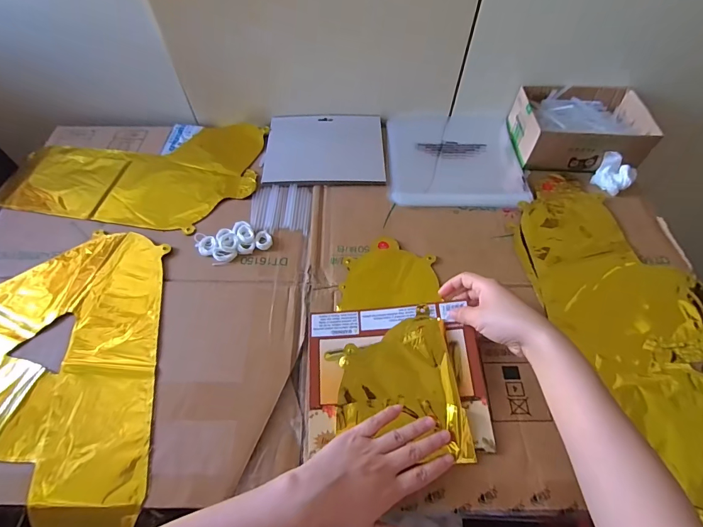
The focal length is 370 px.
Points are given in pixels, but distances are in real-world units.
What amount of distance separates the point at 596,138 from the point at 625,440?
0.454 m

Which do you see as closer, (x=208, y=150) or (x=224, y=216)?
(x=224, y=216)

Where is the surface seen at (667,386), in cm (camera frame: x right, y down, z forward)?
(35.6, 13.9, 41.9)

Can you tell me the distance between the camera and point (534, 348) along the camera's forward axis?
13.74 inches

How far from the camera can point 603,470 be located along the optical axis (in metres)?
0.296

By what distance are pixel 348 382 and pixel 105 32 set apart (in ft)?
3.809

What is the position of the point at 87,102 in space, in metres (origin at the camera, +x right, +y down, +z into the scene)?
(-0.747, -0.454, 1.043)

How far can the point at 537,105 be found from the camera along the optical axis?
2.039ft

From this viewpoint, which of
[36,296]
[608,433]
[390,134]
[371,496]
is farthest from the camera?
[390,134]

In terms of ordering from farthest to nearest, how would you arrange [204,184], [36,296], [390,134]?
1. [390,134]
2. [204,184]
3. [36,296]

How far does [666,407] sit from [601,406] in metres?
0.179

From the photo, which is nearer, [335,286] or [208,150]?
[335,286]

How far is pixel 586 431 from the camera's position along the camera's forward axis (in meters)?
0.309

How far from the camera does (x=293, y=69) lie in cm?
63.7

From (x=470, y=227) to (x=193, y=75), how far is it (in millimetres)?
503

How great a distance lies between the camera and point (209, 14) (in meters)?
0.550

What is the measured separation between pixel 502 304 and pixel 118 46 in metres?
1.233

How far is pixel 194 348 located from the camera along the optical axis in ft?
1.427

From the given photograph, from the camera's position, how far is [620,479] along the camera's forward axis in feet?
0.933

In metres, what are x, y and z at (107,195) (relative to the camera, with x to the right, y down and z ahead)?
(-0.375, -0.105, 0.564)

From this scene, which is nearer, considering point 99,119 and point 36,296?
point 36,296

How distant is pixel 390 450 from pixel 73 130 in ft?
2.407

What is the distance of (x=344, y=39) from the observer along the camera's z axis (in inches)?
24.36
